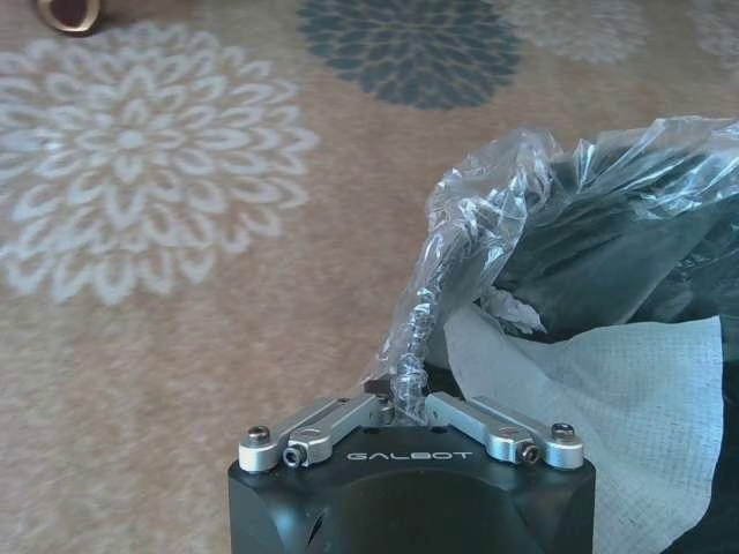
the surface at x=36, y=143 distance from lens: 534 mm
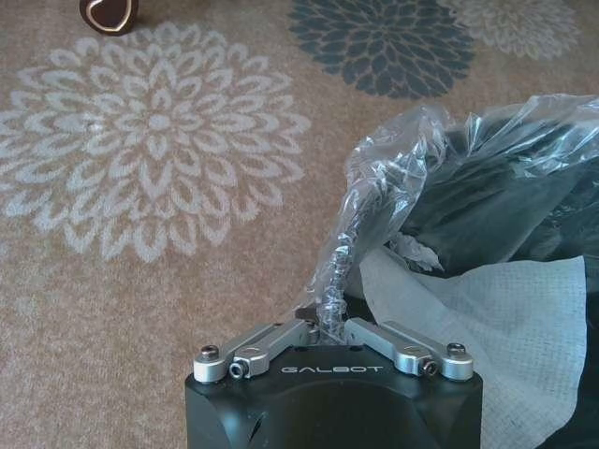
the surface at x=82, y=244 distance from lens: 453 mm
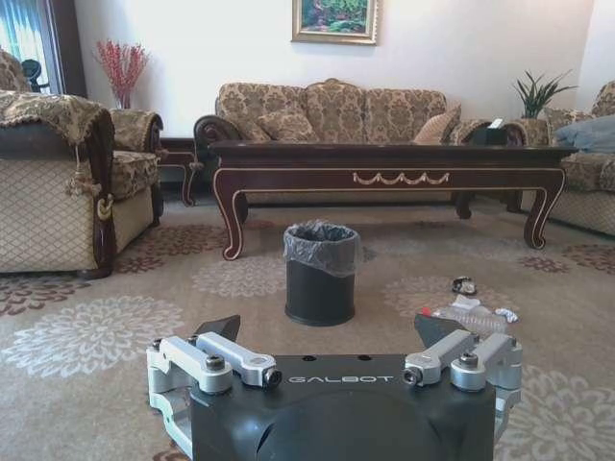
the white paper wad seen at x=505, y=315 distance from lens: 1196 mm
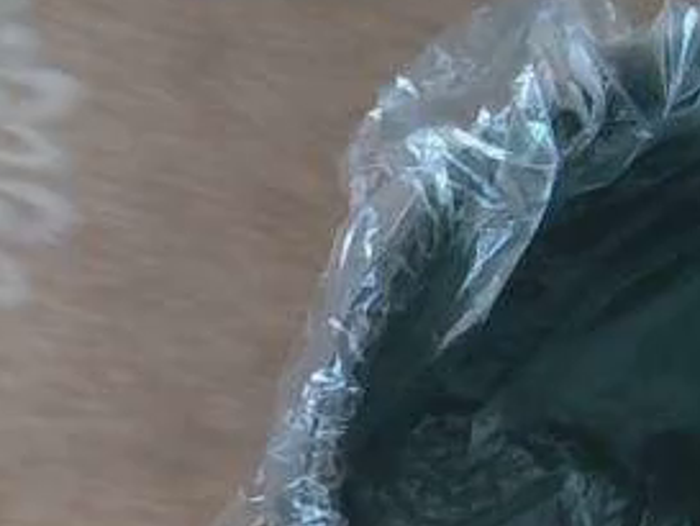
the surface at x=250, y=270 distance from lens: 575 mm
